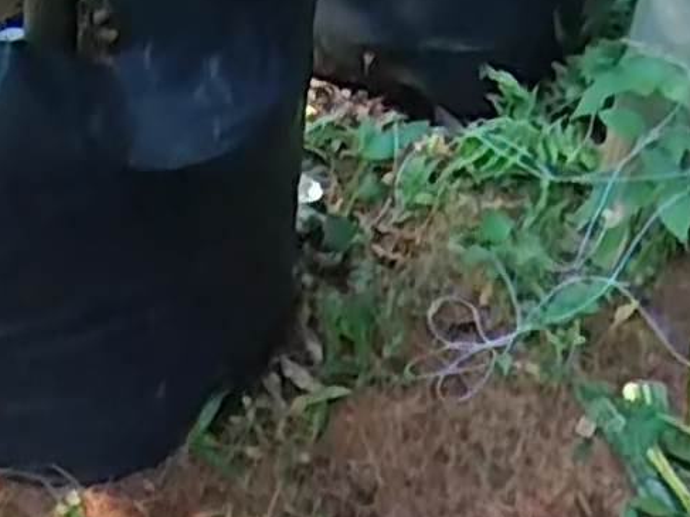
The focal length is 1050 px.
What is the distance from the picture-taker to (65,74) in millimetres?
567

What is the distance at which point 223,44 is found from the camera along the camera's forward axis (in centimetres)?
61.8

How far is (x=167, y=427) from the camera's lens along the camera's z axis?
2.342 ft

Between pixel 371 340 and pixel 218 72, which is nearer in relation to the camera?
pixel 218 72

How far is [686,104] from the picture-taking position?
796mm

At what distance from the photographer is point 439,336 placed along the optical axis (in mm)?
846

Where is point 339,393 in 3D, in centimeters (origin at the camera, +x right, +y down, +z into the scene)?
(-0.4, 10.0, 78.2)

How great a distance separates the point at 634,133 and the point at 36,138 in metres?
0.52

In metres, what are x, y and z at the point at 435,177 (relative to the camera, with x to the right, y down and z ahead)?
(0.087, -0.078, 1.018)

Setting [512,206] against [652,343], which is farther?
[512,206]

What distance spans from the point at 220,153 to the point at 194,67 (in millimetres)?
53

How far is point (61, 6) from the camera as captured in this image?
65.8cm

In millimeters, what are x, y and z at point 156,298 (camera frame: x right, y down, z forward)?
(-117, 25, 649)

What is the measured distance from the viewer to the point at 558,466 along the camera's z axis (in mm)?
733

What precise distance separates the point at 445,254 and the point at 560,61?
29.0 cm

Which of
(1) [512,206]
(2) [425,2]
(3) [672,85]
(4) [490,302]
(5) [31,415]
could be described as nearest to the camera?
(5) [31,415]

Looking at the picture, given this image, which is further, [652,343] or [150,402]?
[652,343]

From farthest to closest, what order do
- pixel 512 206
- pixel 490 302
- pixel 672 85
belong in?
1. pixel 512 206
2. pixel 490 302
3. pixel 672 85

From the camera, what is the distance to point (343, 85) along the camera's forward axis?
115.7 cm

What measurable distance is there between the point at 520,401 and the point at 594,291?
11.5cm

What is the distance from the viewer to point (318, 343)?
818 millimetres

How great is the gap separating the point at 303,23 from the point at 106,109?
147 millimetres

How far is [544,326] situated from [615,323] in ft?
0.29
